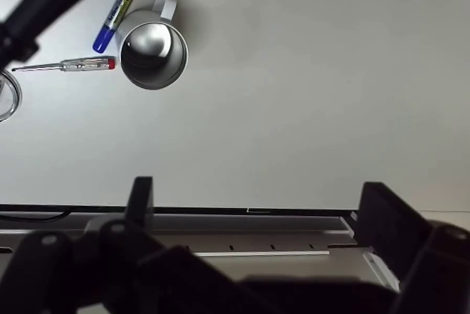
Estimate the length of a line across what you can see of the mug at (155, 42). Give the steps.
Physical size ~ 9.0 cm
Endpoints: (119, 51), (182, 36)
Size in the image = sqrt((182 - 119)**2 + (51 - 36)**2) = 65 px
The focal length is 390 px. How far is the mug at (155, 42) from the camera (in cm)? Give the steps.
Distance = focal length * physical size / size in the image = 390 * 9.0 / 65 = 54.0 cm
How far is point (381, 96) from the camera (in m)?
0.692
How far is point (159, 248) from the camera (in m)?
0.100
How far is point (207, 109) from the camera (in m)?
0.627
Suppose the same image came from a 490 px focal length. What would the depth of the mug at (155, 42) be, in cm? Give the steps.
Distance = focal length * physical size / size in the image = 490 * 9.0 / 65 = 67.8 cm
